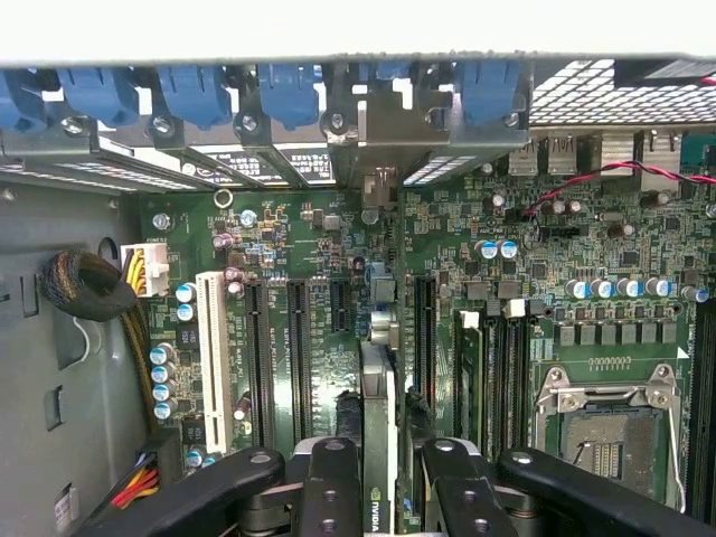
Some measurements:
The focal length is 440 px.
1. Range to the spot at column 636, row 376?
0.223 metres
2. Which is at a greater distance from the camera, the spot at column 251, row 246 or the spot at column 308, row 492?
the spot at column 251, row 246
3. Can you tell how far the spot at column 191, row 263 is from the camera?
0.212 metres
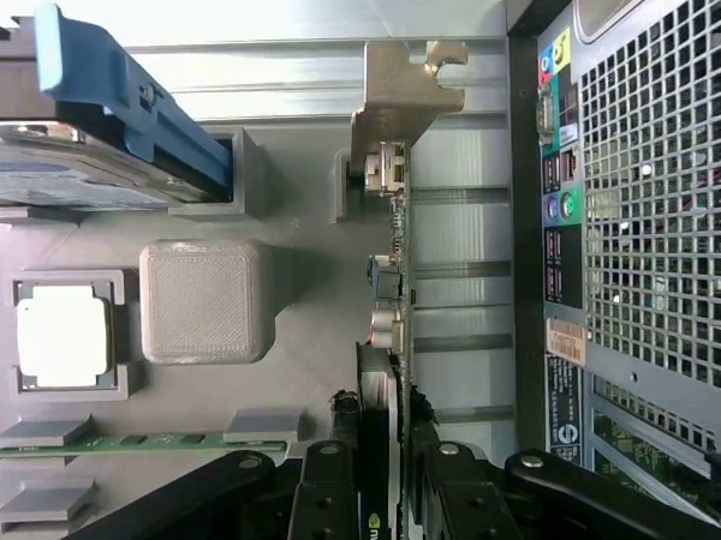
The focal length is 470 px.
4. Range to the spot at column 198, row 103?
0.249 metres
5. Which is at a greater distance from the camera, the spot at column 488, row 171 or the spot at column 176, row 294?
the spot at column 488, row 171
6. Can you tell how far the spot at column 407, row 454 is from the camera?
0.128 metres
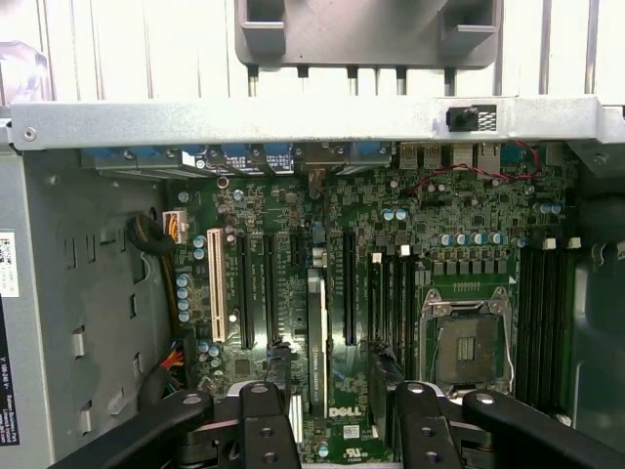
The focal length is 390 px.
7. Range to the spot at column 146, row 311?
0.262 metres
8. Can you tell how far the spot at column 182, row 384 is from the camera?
0.282 metres
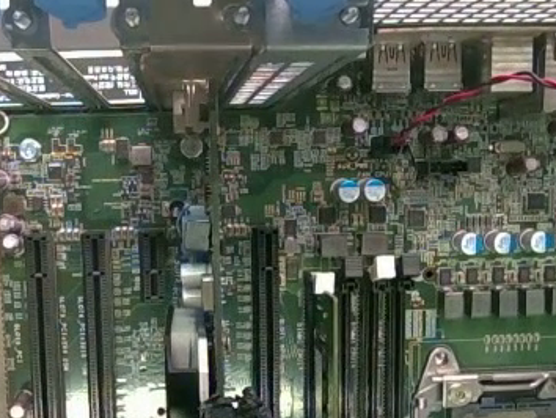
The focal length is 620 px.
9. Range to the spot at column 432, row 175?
0.238 metres
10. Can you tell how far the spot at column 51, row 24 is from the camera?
0.111 metres
